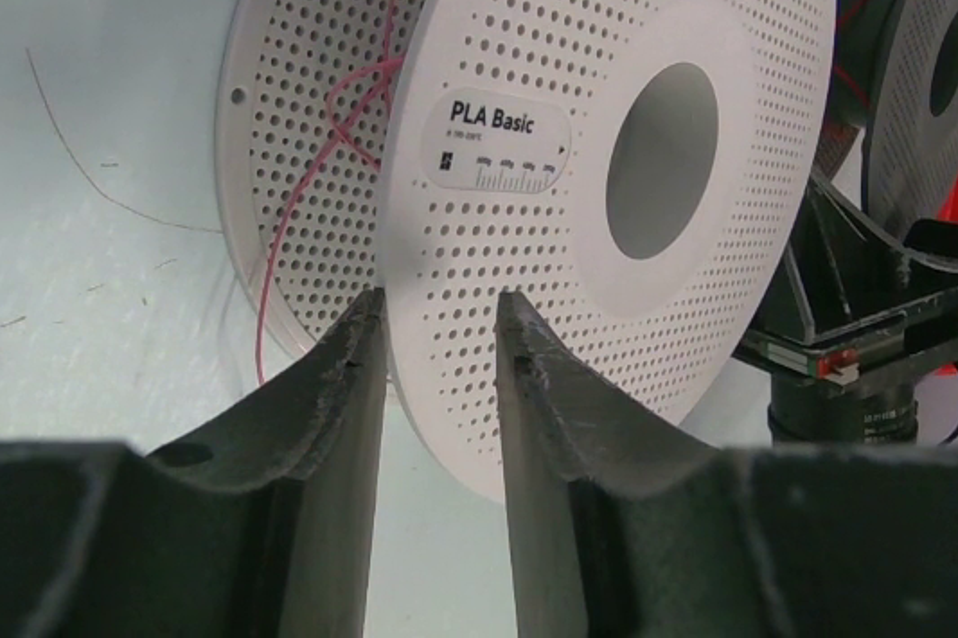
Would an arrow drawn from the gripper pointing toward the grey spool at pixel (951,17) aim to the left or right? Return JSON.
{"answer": "right"}

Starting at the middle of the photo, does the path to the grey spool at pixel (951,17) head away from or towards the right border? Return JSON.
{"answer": "towards"}

